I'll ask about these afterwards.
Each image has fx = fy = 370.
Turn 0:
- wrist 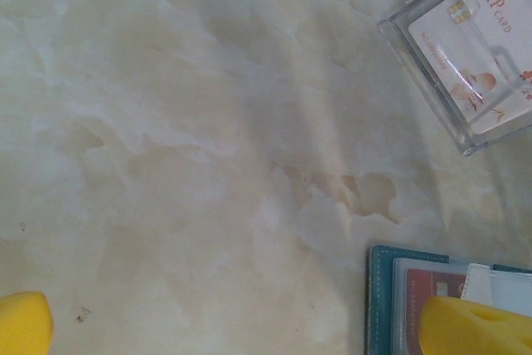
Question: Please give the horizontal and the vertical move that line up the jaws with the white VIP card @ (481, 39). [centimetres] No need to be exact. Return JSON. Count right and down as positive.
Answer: {"right_cm": 15, "down_cm": -5}

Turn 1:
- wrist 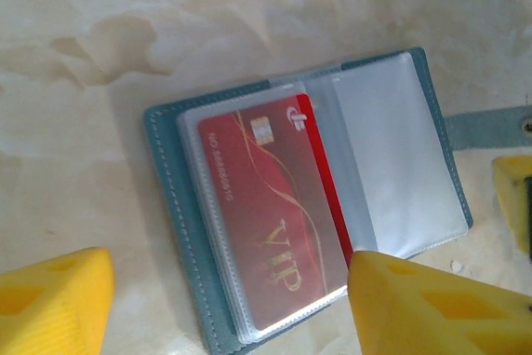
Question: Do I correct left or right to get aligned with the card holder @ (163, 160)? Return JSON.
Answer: {"answer": "left"}

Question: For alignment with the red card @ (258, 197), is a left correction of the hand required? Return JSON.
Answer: {"answer": false}

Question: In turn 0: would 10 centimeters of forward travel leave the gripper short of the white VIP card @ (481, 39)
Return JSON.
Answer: {"answer": true}

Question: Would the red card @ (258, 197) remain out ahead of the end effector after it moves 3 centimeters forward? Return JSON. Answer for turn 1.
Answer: {"answer": true}

